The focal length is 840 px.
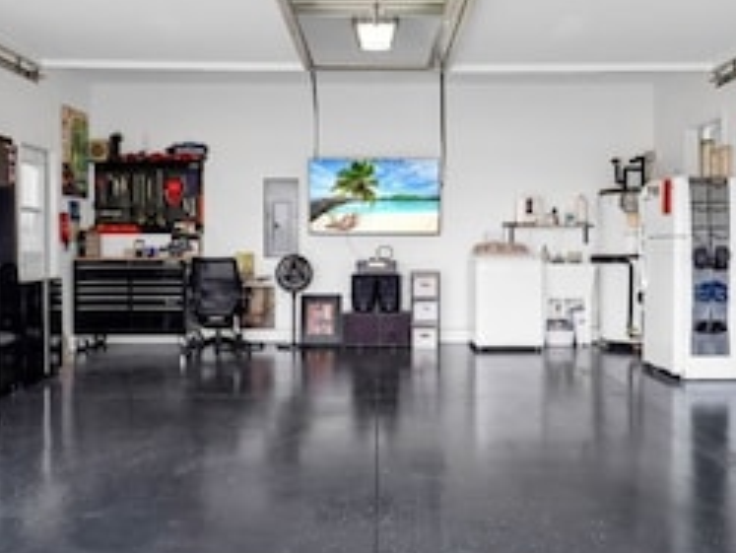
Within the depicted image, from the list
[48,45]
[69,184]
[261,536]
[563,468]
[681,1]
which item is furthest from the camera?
[69,184]

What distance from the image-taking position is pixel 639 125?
30.6ft

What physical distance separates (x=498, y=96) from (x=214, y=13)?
4.31m

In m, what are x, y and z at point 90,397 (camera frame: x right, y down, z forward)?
(-2.03, 0.87, 6.33)

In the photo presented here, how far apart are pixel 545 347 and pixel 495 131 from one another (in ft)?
8.10

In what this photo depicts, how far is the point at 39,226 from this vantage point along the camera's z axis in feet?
26.7

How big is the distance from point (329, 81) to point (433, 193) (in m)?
1.69

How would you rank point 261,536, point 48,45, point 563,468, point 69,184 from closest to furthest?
1. point 261,536
2. point 563,468
3. point 48,45
4. point 69,184

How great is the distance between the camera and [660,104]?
356 inches

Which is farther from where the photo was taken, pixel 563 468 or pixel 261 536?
pixel 563 468

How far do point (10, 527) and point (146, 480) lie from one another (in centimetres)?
76

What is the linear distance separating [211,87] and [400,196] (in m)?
2.43

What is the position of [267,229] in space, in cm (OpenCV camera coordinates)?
(-111, -55, 947)

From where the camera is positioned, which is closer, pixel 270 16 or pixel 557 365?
pixel 270 16

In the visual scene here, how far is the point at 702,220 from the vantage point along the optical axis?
6.80 meters

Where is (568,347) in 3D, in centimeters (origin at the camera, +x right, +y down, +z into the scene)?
(219, 75, 912)

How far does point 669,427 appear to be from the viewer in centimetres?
516

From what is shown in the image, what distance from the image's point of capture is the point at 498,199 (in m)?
9.43

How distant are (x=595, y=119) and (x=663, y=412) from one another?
461cm

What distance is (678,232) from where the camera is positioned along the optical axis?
22.4 feet

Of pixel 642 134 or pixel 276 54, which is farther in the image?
pixel 642 134

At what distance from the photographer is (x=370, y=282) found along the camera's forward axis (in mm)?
9240

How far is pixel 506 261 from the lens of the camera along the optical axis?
28.5ft
